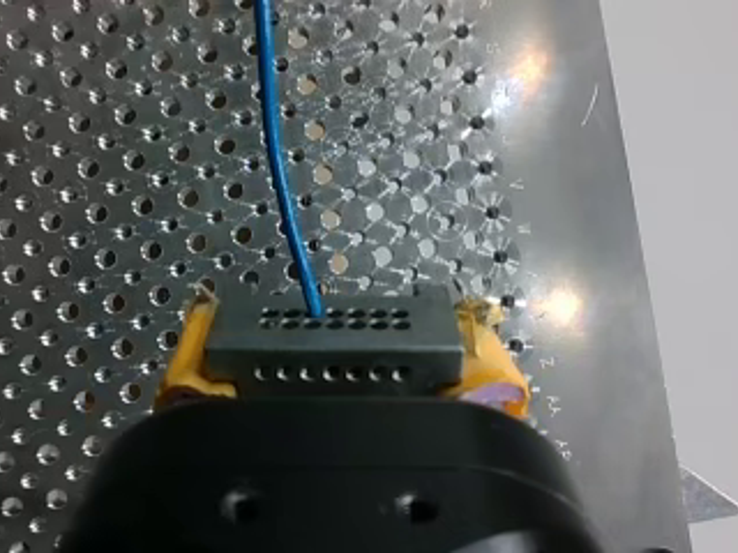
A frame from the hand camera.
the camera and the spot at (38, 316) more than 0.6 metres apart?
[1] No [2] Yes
1
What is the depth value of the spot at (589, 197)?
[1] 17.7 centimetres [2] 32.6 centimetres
2
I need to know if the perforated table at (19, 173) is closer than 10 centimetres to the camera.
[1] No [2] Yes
1
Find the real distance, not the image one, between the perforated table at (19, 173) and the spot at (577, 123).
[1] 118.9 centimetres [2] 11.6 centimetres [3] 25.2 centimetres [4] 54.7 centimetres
3
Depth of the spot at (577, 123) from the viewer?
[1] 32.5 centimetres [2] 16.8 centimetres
1
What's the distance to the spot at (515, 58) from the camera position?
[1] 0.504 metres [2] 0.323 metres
2
